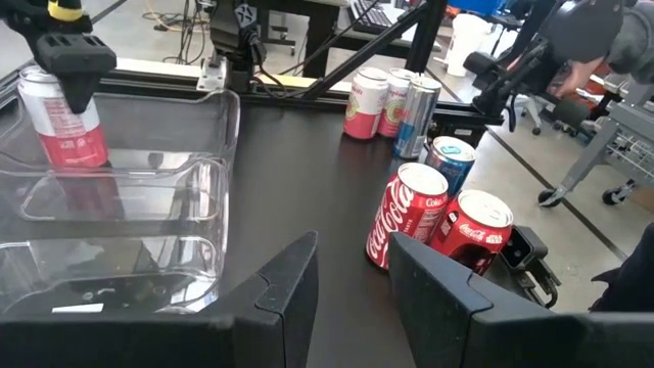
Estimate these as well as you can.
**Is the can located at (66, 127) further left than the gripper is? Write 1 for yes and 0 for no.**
1

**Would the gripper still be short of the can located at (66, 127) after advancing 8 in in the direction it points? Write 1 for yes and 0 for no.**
1

